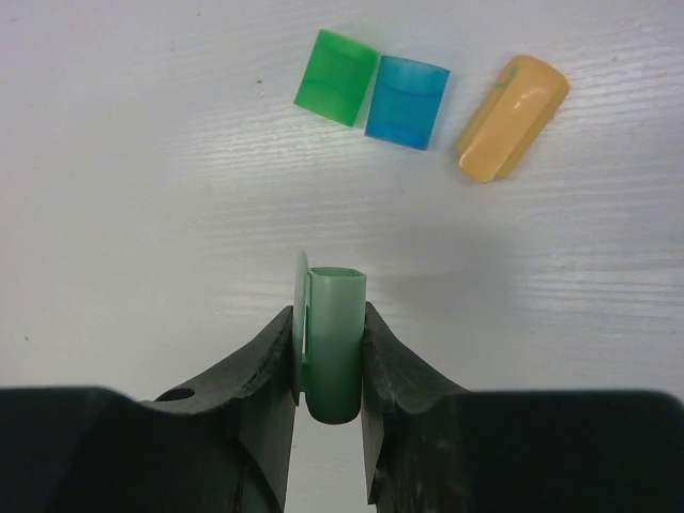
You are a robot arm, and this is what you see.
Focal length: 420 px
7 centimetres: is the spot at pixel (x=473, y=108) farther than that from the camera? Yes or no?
Yes
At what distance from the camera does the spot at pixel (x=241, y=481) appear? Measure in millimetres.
That's 66 millimetres.
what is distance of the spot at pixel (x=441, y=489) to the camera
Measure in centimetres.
The spot at pixel (x=441, y=489) sits about 4 centimetres away.
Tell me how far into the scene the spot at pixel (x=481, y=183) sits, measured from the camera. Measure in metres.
0.17 metres.
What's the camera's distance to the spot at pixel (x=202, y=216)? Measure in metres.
The spot at pixel (x=202, y=216) sits about 0.21 metres away.
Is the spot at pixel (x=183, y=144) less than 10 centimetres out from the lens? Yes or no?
No
